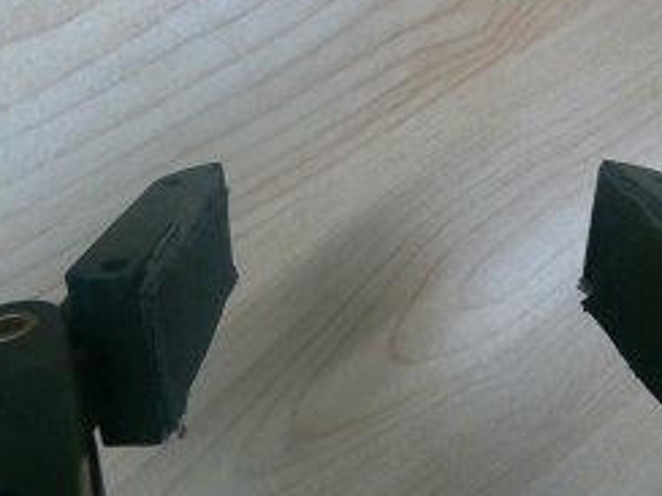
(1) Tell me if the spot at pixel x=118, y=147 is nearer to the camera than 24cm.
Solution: yep
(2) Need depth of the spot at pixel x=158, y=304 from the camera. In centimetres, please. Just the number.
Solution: 8
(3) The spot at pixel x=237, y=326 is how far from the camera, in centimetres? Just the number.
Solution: 14
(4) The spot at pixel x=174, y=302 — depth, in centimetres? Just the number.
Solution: 8
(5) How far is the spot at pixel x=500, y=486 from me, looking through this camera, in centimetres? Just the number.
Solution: 14
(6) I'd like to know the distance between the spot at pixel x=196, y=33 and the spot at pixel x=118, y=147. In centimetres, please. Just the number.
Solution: 3
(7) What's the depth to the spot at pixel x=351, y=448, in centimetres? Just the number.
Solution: 14
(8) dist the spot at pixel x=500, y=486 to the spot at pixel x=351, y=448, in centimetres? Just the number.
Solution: 4
